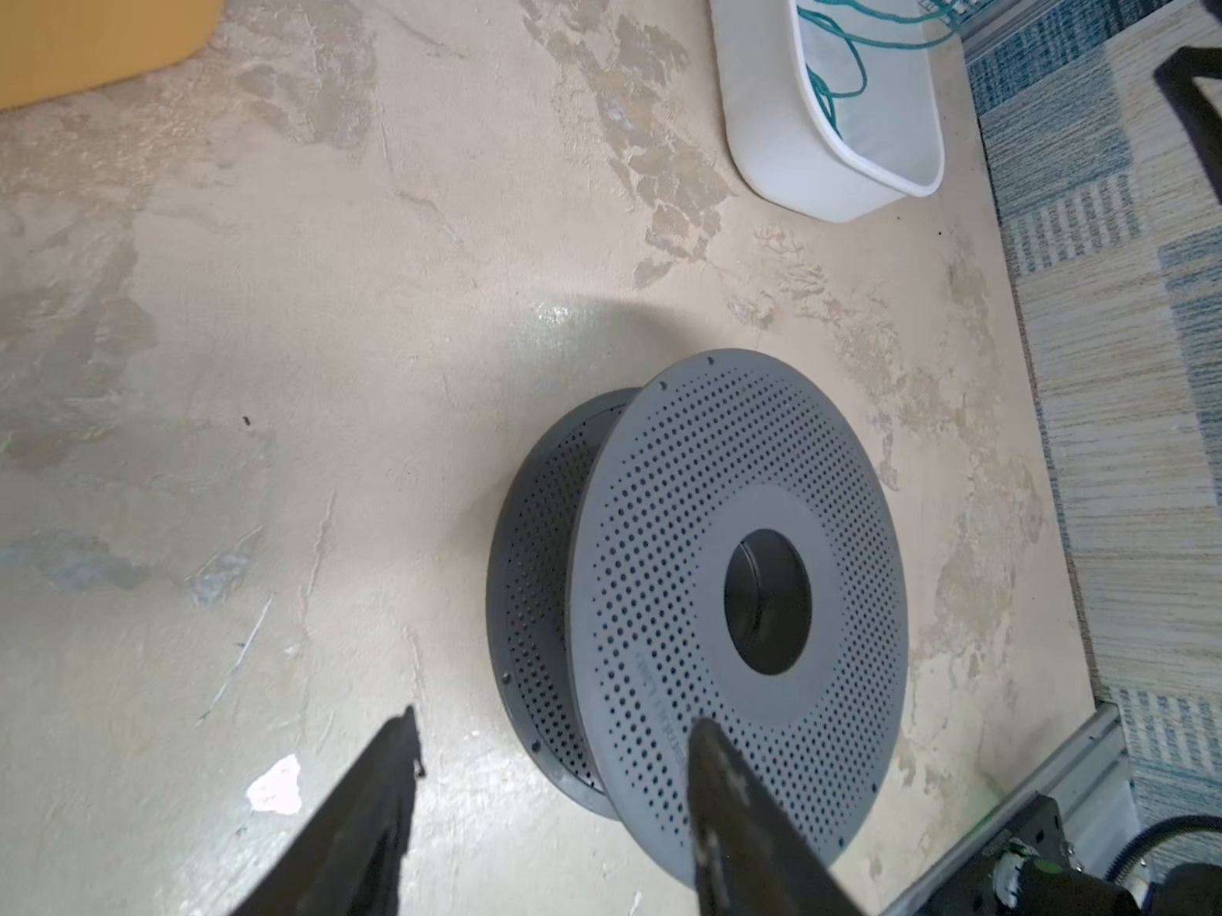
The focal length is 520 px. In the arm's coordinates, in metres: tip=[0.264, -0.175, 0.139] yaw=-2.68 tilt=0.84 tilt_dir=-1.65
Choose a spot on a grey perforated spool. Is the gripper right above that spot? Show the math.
Grey perforated spool: pixel (528, 556)
Spot straight below the gripper: (383, 665)
Error right in the image ≈ 0.059 m
Error up in the image ≈ 0.039 m
Image right, in the arm's axes = (cos(yaw), sin(yaw)) = (cos(-2.68), sin(-2.68)) = (-0.895, -0.445)
Image up, in the arm's axes = (-sin(yaw), cos(yaw)) = (0.445, -0.895)
Move = error right × image right + error up × image up = 0.059 × (-0.895, -0.445) + 0.039 × (0.445, -0.895) = (-0.035, -0.061) m
New position = tip + move = (0.264, -0.175) + (-0.035, -0.061) = (0.229, -0.236) m
Length of the move = √((-0.035)² + (-0.061)²) = 0.070 m
Lined up (within 0.02 m)? 0.070 ≥ 0.02, so no
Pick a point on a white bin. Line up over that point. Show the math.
White bin: pixel (834, 177)
Spot straight below the gripper: (383, 665)
Error right in the image ≈ 0.242 m
Error up in the image ≈ 0.255 m
Image right, in the arm's axes = (cos(yaw), sin(yaw)) = (cos(-2.68), sin(-2.68)) = (-0.895, -0.445)
Image up, in the arm's axes = (-sin(yaw), cos(yaw)) = (0.445, -0.895)
Move = error right × image right + error up × image up = 0.242 × (-0.895, -0.445) + 0.255 × (0.445, -0.895) = (-0.103, -0.336) m
New position = tip + move = (0.264, -0.175) + (-0.103, -0.336) = (0.161, -0.511) m
Length of the move = √((-0.103)² + (-0.336)²) = 0.351 m
Lined up to begin with (within 0.02 m)? 0.351 ≥ 0.02, so no
